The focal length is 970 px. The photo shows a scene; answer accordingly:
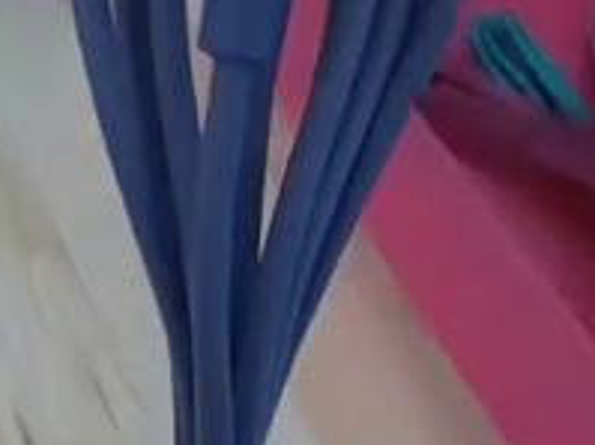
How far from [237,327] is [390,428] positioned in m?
0.224

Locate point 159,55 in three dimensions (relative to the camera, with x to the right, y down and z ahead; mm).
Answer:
(-13, -15, 91)

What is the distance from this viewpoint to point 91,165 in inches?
13.75

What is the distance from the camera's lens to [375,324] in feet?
1.086

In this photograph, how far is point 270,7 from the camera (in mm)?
88

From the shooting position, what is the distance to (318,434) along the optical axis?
0.302m

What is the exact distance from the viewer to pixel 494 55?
395mm

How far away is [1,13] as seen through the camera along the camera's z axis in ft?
1.268

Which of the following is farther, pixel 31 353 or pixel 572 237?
pixel 572 237

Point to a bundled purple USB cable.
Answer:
(249, 138)

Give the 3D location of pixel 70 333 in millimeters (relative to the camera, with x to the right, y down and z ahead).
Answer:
(-73, 35, 307)

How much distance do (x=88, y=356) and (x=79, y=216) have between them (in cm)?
5.6

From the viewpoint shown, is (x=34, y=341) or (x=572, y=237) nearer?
(x=34, y=341)

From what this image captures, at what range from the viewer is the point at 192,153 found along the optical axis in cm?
9.2

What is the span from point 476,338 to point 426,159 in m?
0.056

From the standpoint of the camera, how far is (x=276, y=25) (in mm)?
88

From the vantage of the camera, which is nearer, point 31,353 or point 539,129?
point 31,353

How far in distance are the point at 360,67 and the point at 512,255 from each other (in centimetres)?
19.1
